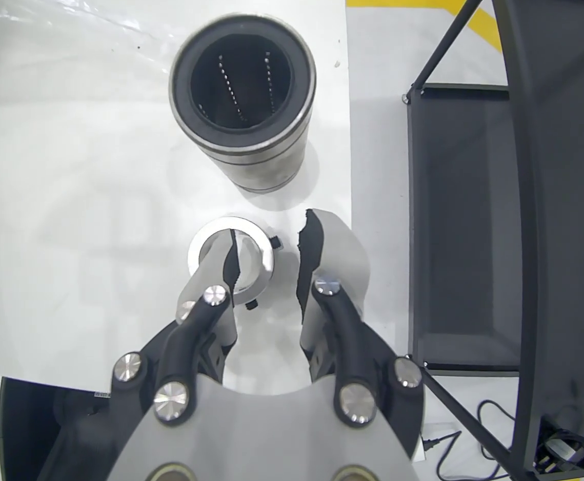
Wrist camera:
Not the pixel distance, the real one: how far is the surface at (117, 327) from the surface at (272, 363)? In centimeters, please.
I'd say 10.1 cm.
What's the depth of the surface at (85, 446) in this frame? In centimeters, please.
That's 42.3 cm.
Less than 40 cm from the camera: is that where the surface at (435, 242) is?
No
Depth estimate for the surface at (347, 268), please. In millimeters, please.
I'd estimate 97 mm.
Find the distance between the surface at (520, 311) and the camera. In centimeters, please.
Its depth is about 67.9 cm.
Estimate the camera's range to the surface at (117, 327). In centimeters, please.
Depth: 14.8 cm.
